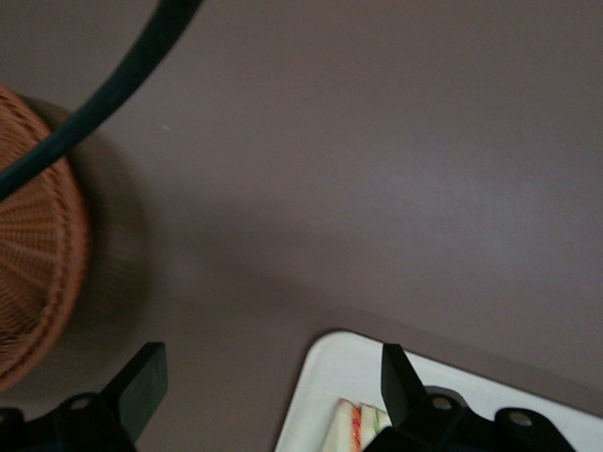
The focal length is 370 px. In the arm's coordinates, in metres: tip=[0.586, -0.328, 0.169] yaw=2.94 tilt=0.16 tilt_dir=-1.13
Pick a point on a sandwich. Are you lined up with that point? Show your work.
Sandwich: pixel (356, 425)
Spot straight below the gripper: (307, 282)
Error right in the picture ≈ 0.043 m
Error up in the picture ≈ -0.130 m
Picture right, in the arm's axes = (cos(yaw), sin(yaw)) = (cos(2.94), sin(2.94)) = (-0.980, 0.200)
Picture up, in the arm's axes = (-sin(yaw), cos(yaw)) = (-0.200, -0.980)
Move = error right × picture right + error up × picture up = 0.043 × (-0.980, 0.200) + (-0.130) × (-0.200, -0.980) = (-0.016, 0.136) m
Target = tip + move = (0.586, -0.328) + (-0.016, 0.136) = (0.570, -0.192) m
Length of the move = √((-0.016)² + 0.136²) = 0.137 m
Lined up (within 0.02 m)? 0.137 ≥ 0.02, so no
